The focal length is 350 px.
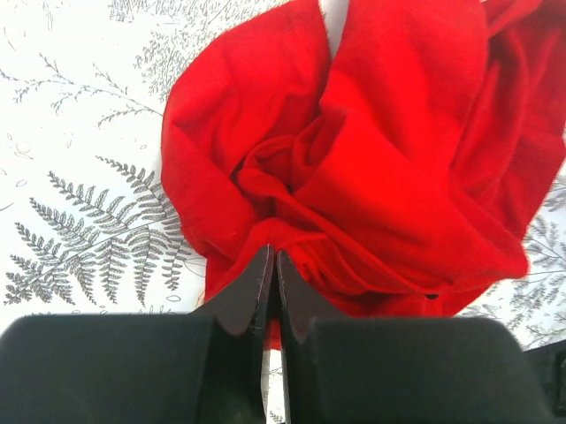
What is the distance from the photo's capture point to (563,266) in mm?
306

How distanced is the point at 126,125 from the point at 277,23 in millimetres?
110

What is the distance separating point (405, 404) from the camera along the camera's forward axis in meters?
0.028

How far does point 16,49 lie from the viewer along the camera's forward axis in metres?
0.187

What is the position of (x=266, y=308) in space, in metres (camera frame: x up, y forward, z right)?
(-0.026, 0.098, -0.003)

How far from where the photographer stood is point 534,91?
9.59 inches

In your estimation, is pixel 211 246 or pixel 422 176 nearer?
pixel 422 176

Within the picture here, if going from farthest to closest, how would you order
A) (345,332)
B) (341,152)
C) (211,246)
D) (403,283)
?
(211,246)
(403,283)
(341,152)
(345,332)

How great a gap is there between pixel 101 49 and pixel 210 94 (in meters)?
0.068

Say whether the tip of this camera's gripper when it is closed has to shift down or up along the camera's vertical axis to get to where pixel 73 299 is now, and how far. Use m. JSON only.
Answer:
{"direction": "down", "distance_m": 0.037}

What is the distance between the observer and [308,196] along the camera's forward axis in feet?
0.515

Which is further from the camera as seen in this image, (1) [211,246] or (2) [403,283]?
(1) [211,246]

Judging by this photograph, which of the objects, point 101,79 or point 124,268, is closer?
point 101,79

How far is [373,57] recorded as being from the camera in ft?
0.585

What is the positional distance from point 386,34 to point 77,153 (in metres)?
0.186

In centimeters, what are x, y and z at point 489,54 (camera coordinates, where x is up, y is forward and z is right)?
(10.4, 22.1, 13.7)

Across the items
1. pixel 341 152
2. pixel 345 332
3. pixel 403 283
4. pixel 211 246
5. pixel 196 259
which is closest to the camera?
pixel 345 332

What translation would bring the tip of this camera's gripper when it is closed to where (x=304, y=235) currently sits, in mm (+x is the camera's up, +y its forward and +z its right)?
(8, 17, 15)

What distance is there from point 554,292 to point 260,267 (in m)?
0.326

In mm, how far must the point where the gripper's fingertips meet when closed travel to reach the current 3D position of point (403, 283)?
61

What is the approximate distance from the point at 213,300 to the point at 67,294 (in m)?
0.181

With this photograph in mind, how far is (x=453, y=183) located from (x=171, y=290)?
0.185m

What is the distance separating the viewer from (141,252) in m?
0.226

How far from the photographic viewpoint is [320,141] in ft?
0.606

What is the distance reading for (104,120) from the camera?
20.4 cm

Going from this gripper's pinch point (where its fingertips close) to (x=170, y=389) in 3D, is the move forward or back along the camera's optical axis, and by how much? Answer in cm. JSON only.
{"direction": "back", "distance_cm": 11.7}

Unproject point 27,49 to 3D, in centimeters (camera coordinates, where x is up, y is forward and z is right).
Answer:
(9.1, 18.9, -13.7)
